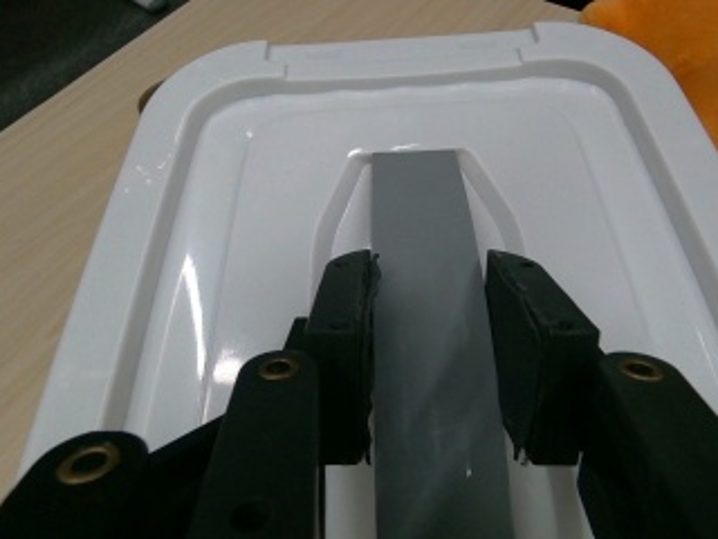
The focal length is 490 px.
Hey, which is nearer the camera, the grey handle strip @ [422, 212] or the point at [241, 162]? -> the grey handle strip @ [422, 212]
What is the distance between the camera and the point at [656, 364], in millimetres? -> 66 mm
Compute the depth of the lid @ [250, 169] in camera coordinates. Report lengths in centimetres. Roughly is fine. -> 14 cm
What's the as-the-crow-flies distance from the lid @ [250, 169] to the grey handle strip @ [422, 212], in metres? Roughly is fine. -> 0.06 m
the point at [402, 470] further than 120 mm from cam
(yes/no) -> no
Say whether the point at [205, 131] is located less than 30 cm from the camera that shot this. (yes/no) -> yes
